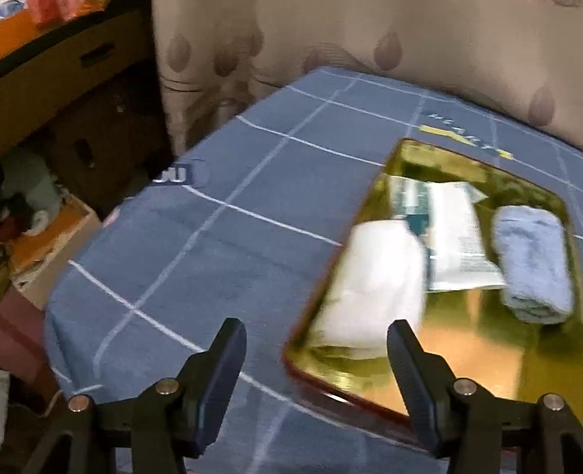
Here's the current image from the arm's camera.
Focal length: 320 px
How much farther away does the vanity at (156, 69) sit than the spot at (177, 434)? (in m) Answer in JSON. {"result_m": null}
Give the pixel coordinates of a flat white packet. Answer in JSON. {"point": [454, 238]}
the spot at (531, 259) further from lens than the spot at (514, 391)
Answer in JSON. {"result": true}
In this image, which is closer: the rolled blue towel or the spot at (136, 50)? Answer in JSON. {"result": "rolled blue towel"}
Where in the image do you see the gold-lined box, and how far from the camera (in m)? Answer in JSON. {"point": [500, 357], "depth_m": 0.171}
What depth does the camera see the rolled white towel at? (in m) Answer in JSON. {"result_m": 0.166}
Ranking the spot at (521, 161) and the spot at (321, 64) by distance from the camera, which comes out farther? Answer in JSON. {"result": "spot at (321, 64)"}
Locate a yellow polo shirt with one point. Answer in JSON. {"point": null}
